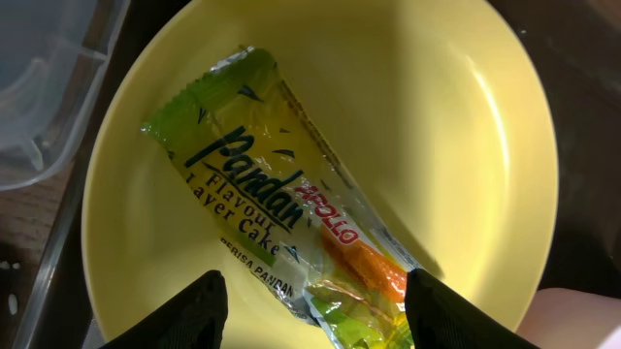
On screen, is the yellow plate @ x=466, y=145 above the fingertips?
Yes.

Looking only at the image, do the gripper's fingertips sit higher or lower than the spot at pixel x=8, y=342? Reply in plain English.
The gripper's fingertips are higher in the image.

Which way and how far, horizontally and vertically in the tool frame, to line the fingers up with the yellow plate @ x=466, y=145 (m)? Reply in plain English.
The sideways and vertical offset from the gripper's axis to the yellow plate @ x=466, y=145 is 0.071 m right and 0.021 m up.

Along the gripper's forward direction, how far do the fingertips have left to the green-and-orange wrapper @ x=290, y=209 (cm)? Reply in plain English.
The forward offset of the green-and-orange wrapper @ x=290, y=209 from the gripper's fingertips along the approach axis is 2.4 cm.

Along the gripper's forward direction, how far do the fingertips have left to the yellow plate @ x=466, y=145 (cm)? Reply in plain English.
Depth-wise, along the approach, the yellow plate @ x=466, y=145 lies in front of the fingers by 6.5 cm.

